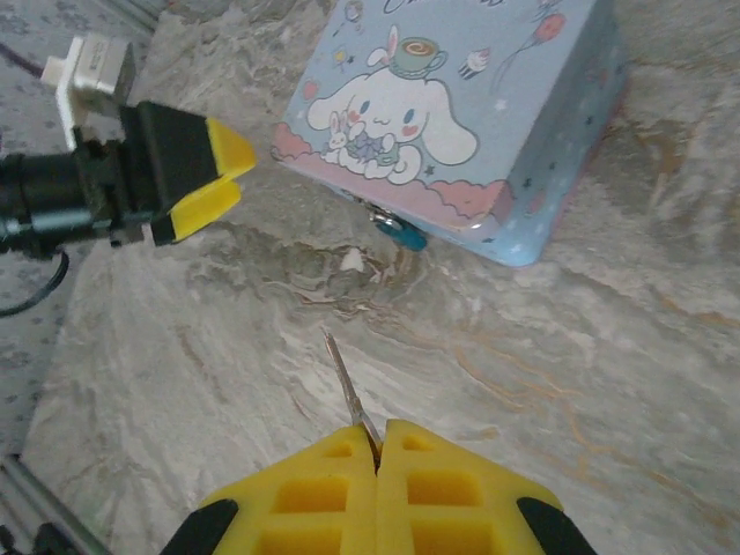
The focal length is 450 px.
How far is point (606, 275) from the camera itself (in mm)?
224

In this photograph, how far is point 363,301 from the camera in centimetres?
31.4

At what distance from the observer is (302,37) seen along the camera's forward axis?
45.0 cm

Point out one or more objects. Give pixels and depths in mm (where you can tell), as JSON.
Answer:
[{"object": "key", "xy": [345, 382]}, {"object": "tin", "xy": [463, 104], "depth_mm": 209}, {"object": "tiny padlock", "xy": [399, 231], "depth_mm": 279}]

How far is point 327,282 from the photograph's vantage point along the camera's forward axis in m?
0.340

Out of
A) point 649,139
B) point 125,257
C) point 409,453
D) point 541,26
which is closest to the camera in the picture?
point 409,453

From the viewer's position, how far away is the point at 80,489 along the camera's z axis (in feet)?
1.601

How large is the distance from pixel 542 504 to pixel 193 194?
0.248m

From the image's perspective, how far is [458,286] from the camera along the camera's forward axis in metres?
0.273

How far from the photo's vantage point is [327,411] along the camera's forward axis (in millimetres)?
308

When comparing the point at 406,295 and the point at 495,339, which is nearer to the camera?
the point at 495,339

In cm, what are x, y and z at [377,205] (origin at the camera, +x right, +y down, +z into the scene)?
(0.3, -3.8, 23.6)

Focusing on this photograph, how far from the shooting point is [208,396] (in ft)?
1.290

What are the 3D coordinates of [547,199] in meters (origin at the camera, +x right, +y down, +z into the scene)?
(0.087, -0.039, 0.224)

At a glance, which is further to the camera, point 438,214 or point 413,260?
point 413,260

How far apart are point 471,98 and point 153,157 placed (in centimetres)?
17.2

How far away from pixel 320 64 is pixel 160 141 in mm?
112
